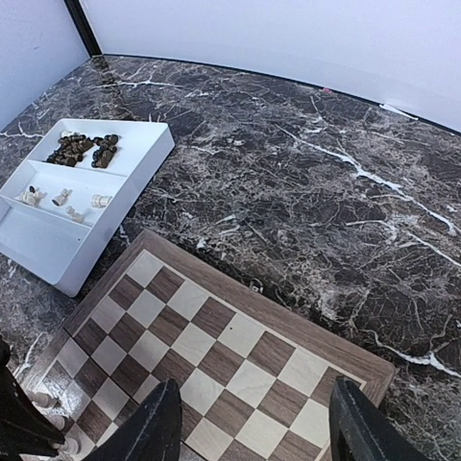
[request] Could you tell me how far to the left or right the white divided tray located at [59, 249] is from the fingers (inches)?
[reply] Left by 10.2 in
[request] Would the gripper still be short of the white divided tray located at [59, 249] after advancing 5 in in the direction it points? Yes or no?
[reply] Yes
